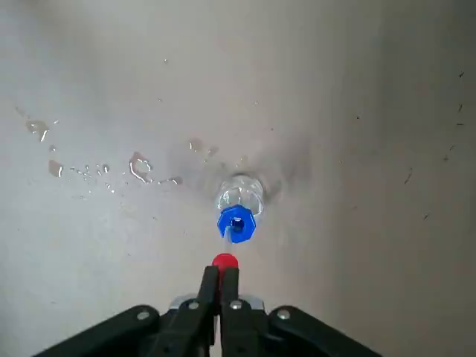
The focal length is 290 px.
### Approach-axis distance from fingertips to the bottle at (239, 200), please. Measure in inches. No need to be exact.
6 inches

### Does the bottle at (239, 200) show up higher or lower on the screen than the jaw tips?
higher

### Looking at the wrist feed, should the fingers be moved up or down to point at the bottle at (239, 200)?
up

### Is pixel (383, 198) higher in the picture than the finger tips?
yes

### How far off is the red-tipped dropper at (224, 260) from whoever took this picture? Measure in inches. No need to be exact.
6 inches

